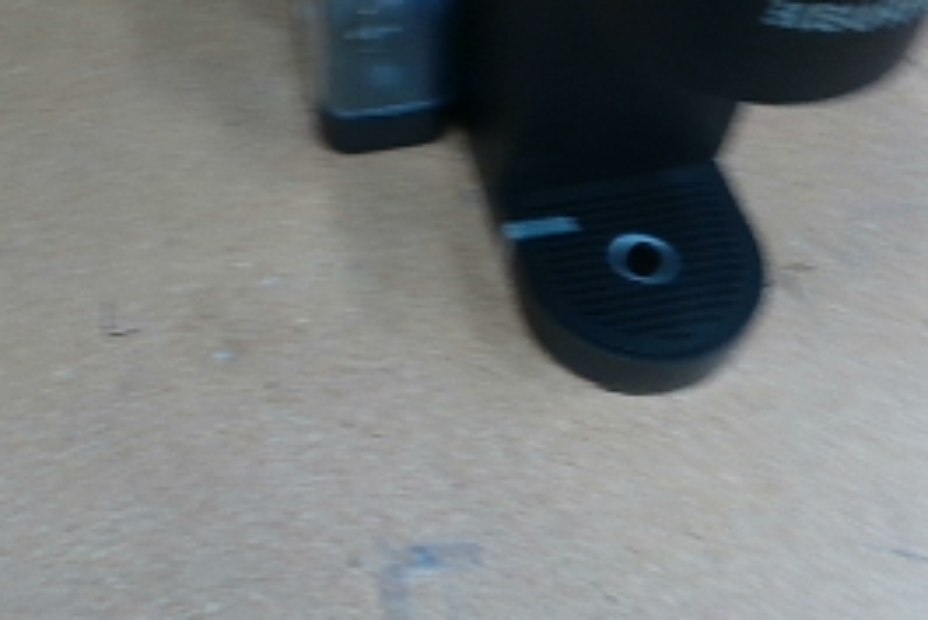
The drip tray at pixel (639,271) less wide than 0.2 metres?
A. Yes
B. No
A
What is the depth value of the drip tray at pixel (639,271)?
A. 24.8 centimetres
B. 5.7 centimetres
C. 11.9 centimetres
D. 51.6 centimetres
D
